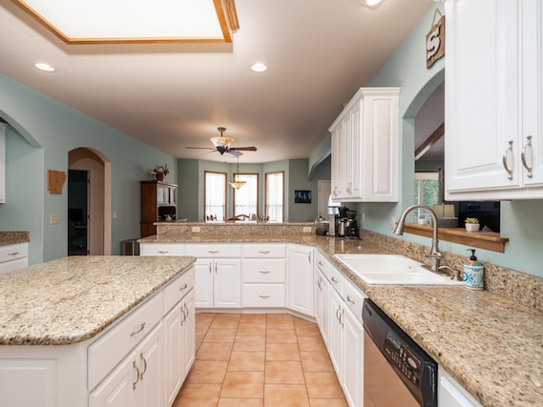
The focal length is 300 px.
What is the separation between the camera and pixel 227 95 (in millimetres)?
3439

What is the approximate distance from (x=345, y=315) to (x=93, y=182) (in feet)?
17.5

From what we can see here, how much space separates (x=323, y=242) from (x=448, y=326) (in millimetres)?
2137

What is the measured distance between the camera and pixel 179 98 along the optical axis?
11.6ft

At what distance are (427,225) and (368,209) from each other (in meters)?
0.99

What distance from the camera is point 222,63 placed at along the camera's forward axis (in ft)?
8.65

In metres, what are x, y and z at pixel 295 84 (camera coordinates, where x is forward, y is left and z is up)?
(3.14, -0.25, 1.25)

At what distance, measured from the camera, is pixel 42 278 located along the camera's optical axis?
1534mm

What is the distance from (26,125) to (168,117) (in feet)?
5.52

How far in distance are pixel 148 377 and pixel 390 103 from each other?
2423 mm

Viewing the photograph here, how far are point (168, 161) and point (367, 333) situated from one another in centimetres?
735

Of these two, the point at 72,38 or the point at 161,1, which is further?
the point at 72,38

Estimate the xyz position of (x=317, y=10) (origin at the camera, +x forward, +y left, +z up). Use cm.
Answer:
(192, -29, 124)

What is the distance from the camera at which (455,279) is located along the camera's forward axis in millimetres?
1524

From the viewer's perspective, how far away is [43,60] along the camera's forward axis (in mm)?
2587

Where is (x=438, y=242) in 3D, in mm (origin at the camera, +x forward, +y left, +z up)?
(1797, -995, -233)

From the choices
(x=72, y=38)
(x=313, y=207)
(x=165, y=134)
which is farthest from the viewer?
(x=313, y=207)

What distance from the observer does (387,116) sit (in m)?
2.39

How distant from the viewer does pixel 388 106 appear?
2387 millimetres

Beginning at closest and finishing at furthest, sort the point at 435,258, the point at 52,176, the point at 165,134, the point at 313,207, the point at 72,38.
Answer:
the point at 435,258 < the point at 72,38 < the point at 52,176 < the point at 165,134 < the point at 313,207

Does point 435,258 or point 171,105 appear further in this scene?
point 171,105

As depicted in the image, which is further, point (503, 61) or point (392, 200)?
point (392, 200)

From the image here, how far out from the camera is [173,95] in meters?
3.44
